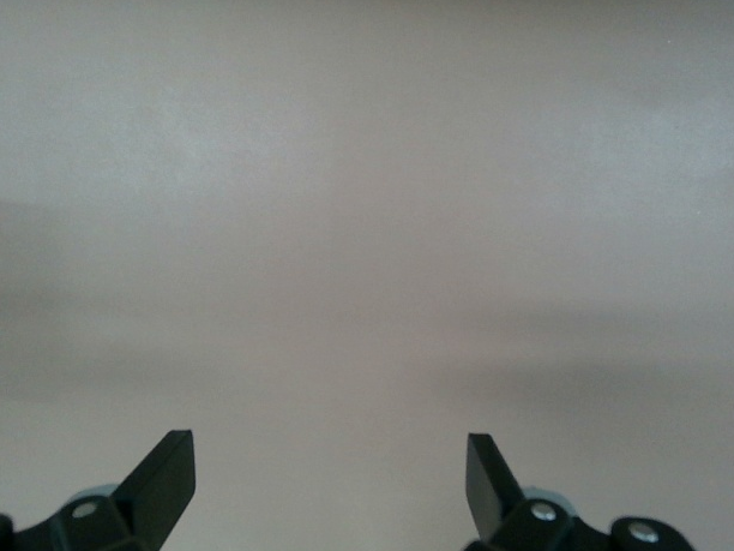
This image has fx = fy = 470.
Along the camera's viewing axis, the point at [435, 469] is 0.589 meters out.
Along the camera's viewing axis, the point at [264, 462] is 0.594 meters out.
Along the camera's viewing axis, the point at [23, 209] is 0.558 meters out.
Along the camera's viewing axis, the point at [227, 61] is 0.528 meters out.
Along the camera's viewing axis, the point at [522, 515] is 0.104 meters out.
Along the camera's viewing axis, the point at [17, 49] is 0.532 meters out.
